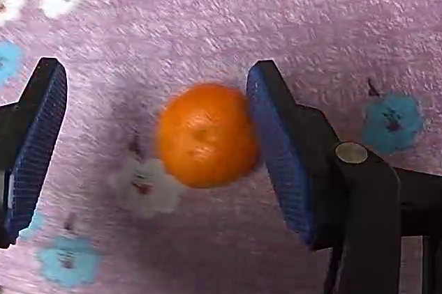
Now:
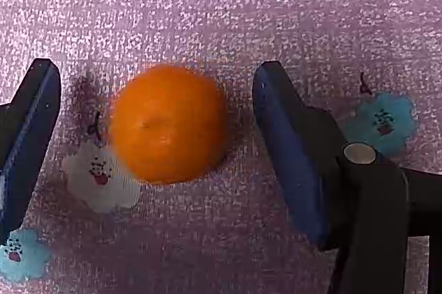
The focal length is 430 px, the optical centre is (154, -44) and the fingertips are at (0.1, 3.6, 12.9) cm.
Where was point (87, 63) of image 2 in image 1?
[125, 89]
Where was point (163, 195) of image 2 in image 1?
[198, 200]
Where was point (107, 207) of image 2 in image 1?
[150, 214]
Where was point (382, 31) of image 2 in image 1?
[387, 39]
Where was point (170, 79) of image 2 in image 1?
[197, 98]
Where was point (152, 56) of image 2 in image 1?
[181, 79]
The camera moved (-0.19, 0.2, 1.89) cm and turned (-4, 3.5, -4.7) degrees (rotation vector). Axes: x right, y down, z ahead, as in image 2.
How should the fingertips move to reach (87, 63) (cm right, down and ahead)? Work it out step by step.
In image 1: (125, 89)
Lens distortion: small
Corrected for the turn = (125, 89) rotated by (4, -3.5, 4.7) degrees = (90, 54)
Disparity in y = 54 - 63 = -9 px, too small to triangulate
Depth by eye ≈ 14.2 cm
Right of the camera = (x - centre x) × depth / focal length = (87 - 154) × 14.2 / 430 = -2.2 cm
Down from the camera = (y - centre y) × depth / focal length = (63 - (-44)) × 14.2 / 430 = 3.5 cm
Offset = (right, down, depth) - fingertips = (-2.2, 3.5, 14.2) - (0.1, 3.6, 12.9) = (-2.3, -0.1, 1.3) cm
If I closed now, would that point be between the fingertips? maybe
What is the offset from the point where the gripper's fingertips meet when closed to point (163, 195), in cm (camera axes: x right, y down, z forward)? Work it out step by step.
In image 1: (198, 200)
Lens distortion: too large to triangulate
Depth by eye ≈ 11.2 cm
Right of the camera ≈ 0.3 cm
Down from the camera ≈ 7.0 cm
Offset = (right, down, depth) - fingertips = (0.3, 7.0, 11.2) - (0.1, 3.6, 12.9) = (0.2, 3.4, -1.7) cm
If I closed now, would that point be between the fingertips? no
